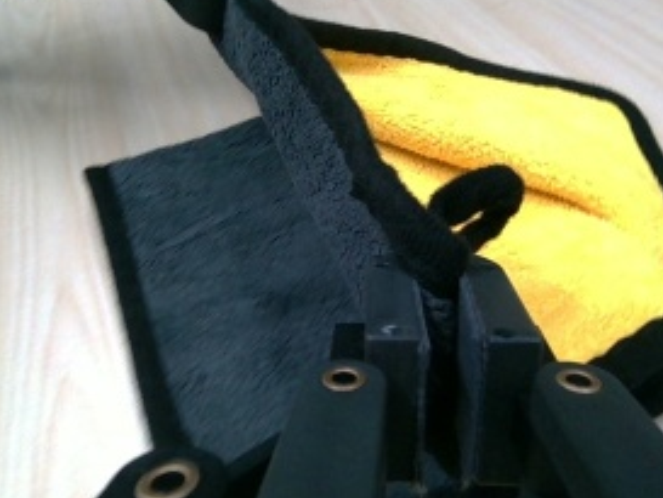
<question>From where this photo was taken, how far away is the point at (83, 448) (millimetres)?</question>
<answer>170 millimetres.</answer>
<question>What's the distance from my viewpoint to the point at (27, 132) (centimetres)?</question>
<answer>28.8 centimetres.</answer>
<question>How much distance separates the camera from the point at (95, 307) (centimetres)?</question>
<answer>20.6 centimetres.</answer>
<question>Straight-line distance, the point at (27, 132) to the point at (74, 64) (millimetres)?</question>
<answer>63 millimetres.</answer>
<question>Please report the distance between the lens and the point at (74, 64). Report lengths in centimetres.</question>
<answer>32.8 centimetres.</answer>
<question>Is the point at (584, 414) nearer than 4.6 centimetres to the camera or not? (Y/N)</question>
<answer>N.</answer>
